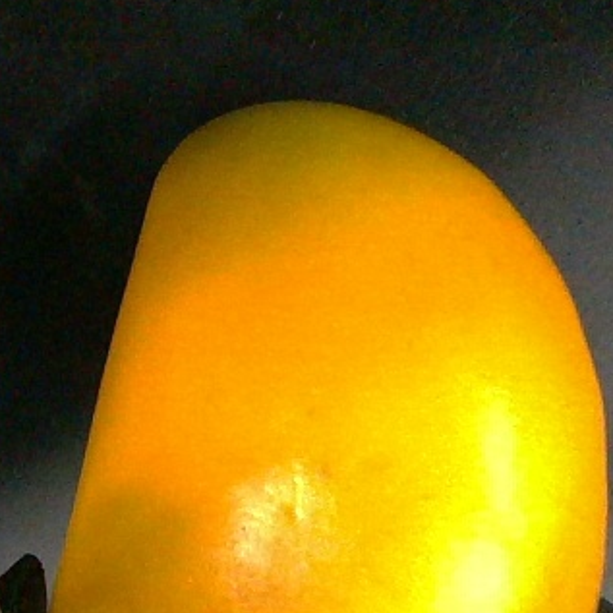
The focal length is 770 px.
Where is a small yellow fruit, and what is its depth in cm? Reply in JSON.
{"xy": [327, 588], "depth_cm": 6.9}
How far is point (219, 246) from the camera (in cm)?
7.4
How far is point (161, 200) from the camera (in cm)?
8.4
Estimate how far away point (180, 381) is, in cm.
7.3
